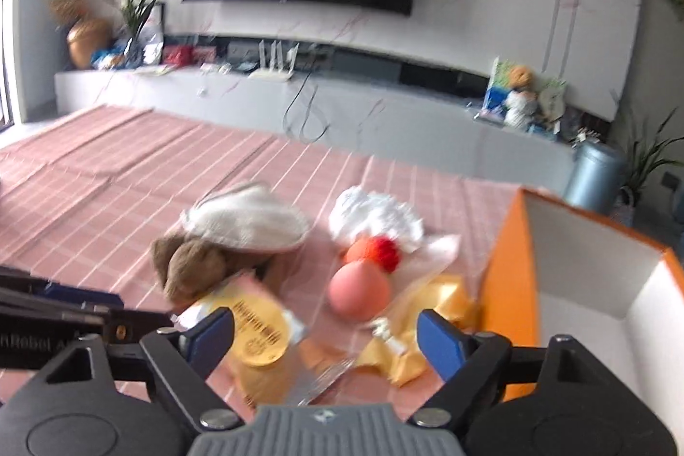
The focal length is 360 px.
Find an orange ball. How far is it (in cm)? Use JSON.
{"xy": [360, 289], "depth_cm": 29.8}
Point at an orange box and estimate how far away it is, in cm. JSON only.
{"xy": [564, 270], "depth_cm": 34.3}
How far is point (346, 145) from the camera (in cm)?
164.9
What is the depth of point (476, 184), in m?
0.605
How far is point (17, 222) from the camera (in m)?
0.359
